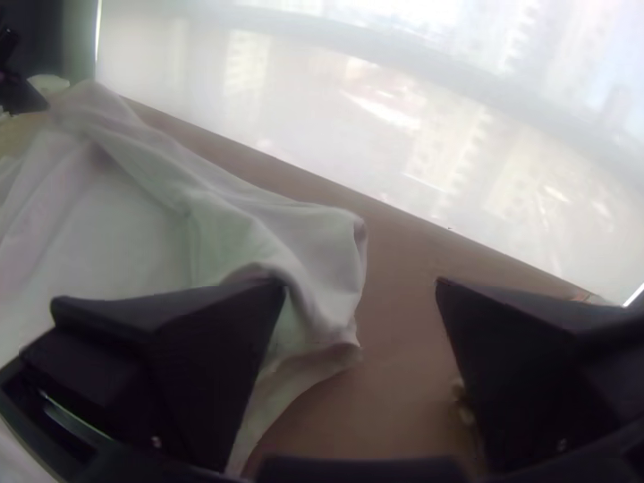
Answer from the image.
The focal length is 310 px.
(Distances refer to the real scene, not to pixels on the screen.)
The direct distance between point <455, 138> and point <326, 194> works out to 287mm.
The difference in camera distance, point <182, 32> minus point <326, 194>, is 224mm.
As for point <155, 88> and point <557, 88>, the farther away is point <155, 88>.
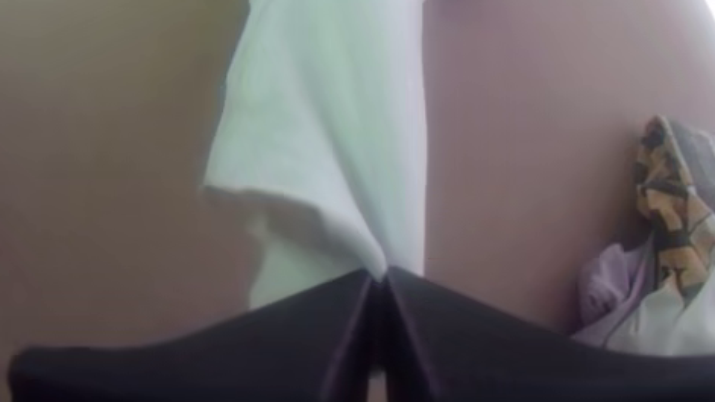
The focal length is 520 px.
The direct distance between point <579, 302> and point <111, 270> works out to 314mm.
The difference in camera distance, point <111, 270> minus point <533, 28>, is -107mm.
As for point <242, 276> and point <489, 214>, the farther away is point <489, 214>.
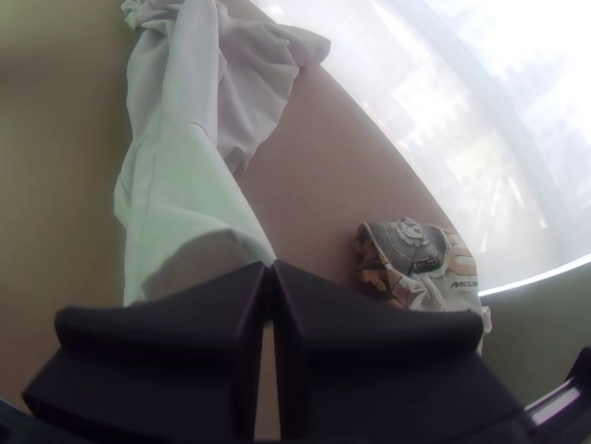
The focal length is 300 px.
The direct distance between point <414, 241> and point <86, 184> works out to 435mm.
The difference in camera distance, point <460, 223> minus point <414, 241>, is 383mm.
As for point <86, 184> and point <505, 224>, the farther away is point <505, 224>.
